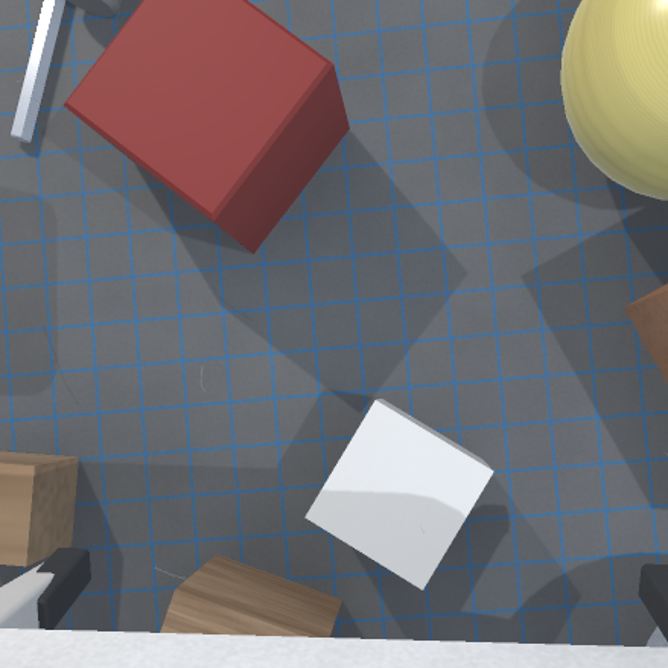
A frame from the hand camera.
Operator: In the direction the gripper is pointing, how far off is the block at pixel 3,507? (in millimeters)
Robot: 40 millimeters.
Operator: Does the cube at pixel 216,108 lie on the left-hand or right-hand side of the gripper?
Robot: Left.
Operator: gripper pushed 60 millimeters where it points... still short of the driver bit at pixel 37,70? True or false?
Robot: True.
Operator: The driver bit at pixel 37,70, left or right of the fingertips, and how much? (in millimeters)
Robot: Left: 95 millimeters.
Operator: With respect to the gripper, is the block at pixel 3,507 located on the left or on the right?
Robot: Left.
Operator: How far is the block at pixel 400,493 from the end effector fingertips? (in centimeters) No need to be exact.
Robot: 3 centimeters.
